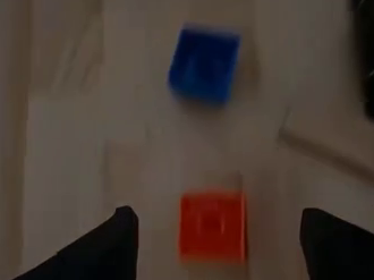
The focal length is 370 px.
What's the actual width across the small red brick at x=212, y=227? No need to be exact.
3 cm
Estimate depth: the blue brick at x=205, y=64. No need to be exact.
19 cm
